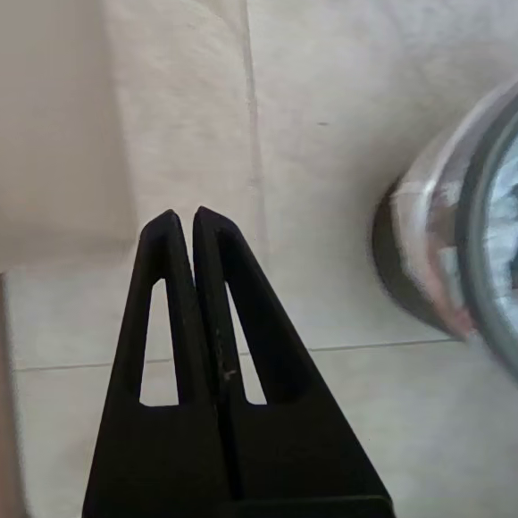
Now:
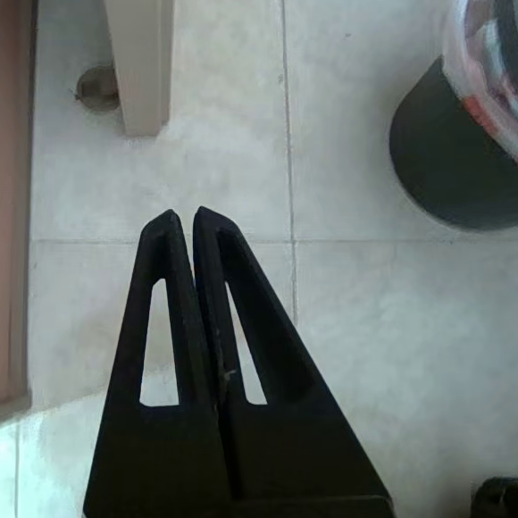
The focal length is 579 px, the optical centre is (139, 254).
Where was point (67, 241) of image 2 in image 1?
[49, 368]
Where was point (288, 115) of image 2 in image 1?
[262, 220]
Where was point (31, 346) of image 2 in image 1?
[27, 471]
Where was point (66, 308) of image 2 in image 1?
[55, 433]
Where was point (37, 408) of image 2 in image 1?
out of view
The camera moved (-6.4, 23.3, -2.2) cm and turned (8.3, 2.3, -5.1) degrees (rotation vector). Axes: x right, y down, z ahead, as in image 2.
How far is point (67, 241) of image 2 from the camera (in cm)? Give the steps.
Match in image 1: (49, 368)
Lens distortion: small
Corrected for the turn = (49, 368) rotated by (-8.3, -2.3, 5.1) degrees = (7, 449)
Disparity in y = 449 − 241 = 208 px
Pixels from centre = 449 − 254 = 195 px
Depth = (focal length × move down − pixels from centre × move ahead) / disparity = (579 × 23.3 − 195 × (-2.2)) / 208 = (13490.7 − (-429)) / 208 = 13919.7 / 208 = 66.9 cm
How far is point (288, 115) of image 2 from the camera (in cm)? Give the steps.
Match in image 1: (262, 220)
Lens distortion: small
Corrected for the turn = (262, 220) rotated by (-8.3, -2.3, 5.1) degrees = (237, 314)
Disparity in y = 314 − 115 = 199 px
Pixels from centre = 314 − 254 = 60 px
Depth = (focal length × move down − pixels from centre × move ahead) / disparity = (579 × 23.3 − 60 × (-2.2)) / 199 = (13490.7 − (-132)) / 199 = 13622.7 / 199 = 68.5 cm
